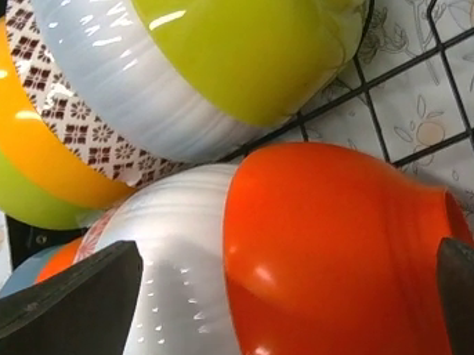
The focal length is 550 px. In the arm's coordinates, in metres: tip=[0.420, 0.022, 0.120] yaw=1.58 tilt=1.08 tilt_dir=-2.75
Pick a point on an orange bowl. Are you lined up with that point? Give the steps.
Orange bowl: at (333, 238)
Spot straight below the gripper: (287, 252)
Offset right in the picture ≈ 0.011 m
Offset up in the picture ≈ 0.004 m
Picture right, in the arm's axes = (cos(yaw), sin(yaw)) = (cos(1.58), sin(1.58)) = (-0.009, 1.000)
Picture up, in the arm's axes = (-sin(yaw), cos(yaw)) = (-1.000, -0.009)
Move = offset right × picture right + offset up × picture up = 0.011 × (-0.009, 1.000) + 0.004 × (-1.000, -0.009) = (-0.004, 0.011) m
Goal = tip + move = (0.420, 0.022) + (-0.004, 0.011) = (0.416, 0.033) m
Length of the move = √((-0.004)² + 0.011²) = 0.012 m
Lined up (within 0.02 m)? 0.012 < 0.02, so yes
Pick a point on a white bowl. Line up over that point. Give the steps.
White bowl: at (108, 55)
Spot straight below the gripper: (287, 252)
Offset right in the picture ≈ -0.068 m
Offset up in the picture ≈ 0.066 m
Picture right, in the arm's axes = (cos(yaw), sin(yaw)) = (cos(1.58), sin(1.58)) = (-0.009, 1.000)
Picture up, in the arm's axes = (-sin(yaw), cos(yaw)) = (-1.000, -0.009)
Move = offset right × picture right + offset up × picture up = -0.068 × (-0.009, 1.000) + 0.066 × (-1.000, -0.009) = (-0.065, -0.069) m
Goal = tip + move = (0.420, 0.022) + (-0.065, -0.069) = (0.355, -0.047) m
Length of the move = √((-0.065)² + (-0.069)²) = 0.095 m
Lined up before moving (within 0.02 m)? 0.095 ≥ 0.02, so no
